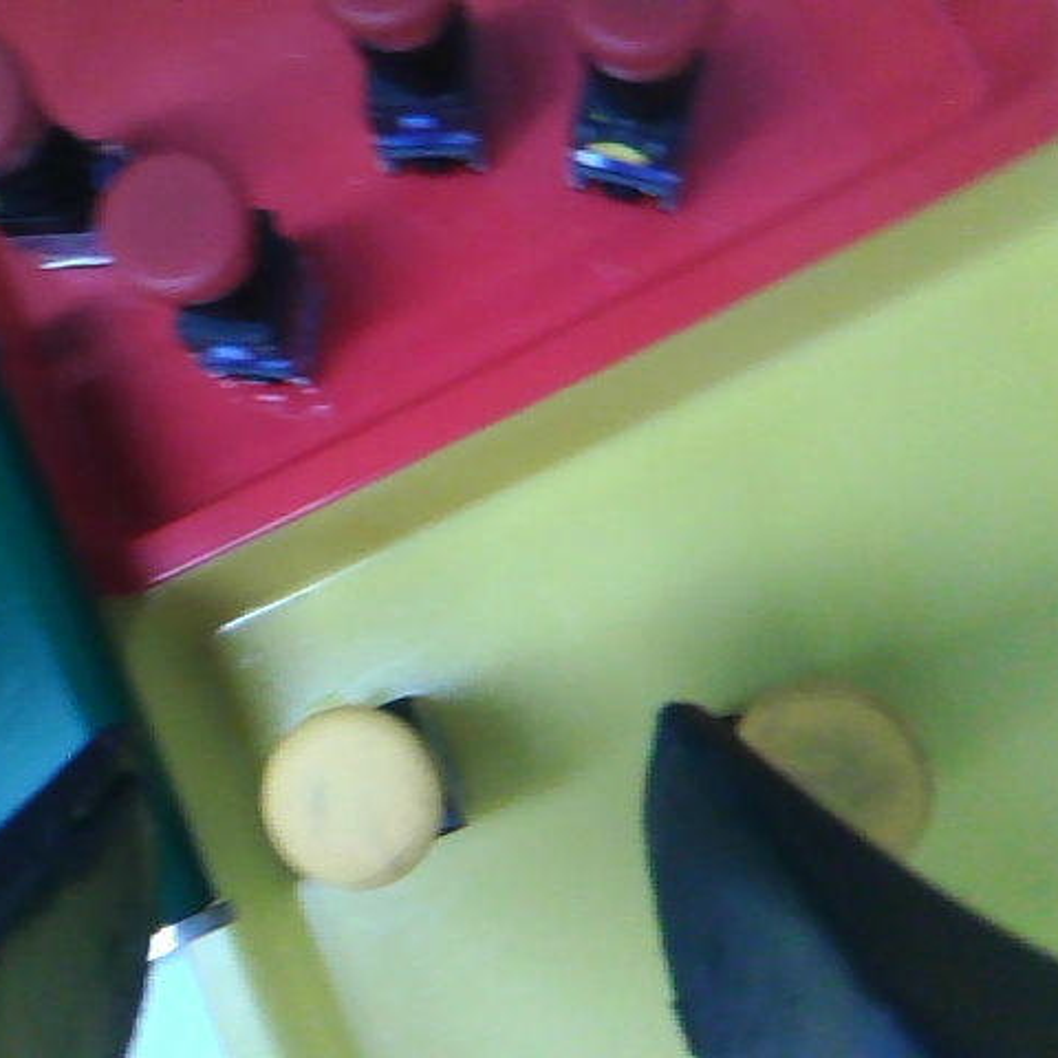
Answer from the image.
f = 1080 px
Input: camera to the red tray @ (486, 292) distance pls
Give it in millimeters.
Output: Estimated at 319mm.
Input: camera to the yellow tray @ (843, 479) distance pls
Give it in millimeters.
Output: Estimated at 296mm.
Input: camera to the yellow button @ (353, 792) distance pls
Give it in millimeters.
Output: Estimated at 229mm.
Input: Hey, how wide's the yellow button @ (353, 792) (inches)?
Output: 1.5in or so.
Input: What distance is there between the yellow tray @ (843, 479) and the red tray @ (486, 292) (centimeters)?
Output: Around 11.2cm, point to point.
